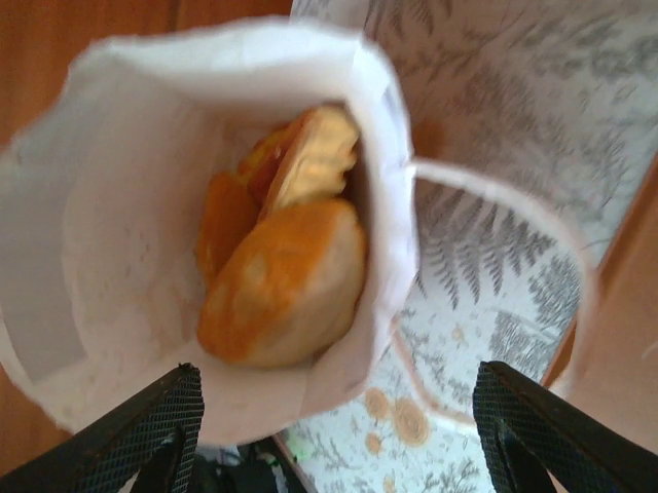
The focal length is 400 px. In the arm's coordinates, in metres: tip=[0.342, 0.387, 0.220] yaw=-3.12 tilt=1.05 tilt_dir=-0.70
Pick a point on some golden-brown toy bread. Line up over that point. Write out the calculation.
Golden-brown toy bread: at (321, 153)
Spot straight below the gripper: (629, 337)
Error right in the image: about -0.123 m
Error up in the image: about 0.117 m
Image right, in the arm's axes = (cos(yaw), sin(yaw)) = (cos(-3.12), sin(-3.12)) = (-1.000, -0.022)
Image up, in the arm's axes = (-sin(yaw), cos(yaw)) = (0.022, -1.000)
Move = error right * image right + error up * image up = -0.123 * (-1.000, -0.022) + 0.117 * (0.022, -1.000) = (0.126, -0.114) m
Goal = tip + move = (0.342, 0.387) + (0.126, -0.114) = (0.468, 0.273) m
Distance to move = sqrt(0.126^2 + (-0.114)^2) = 0.170 m
Already lined up (within 0.02 m)? 0.170 >= 0.02, so no
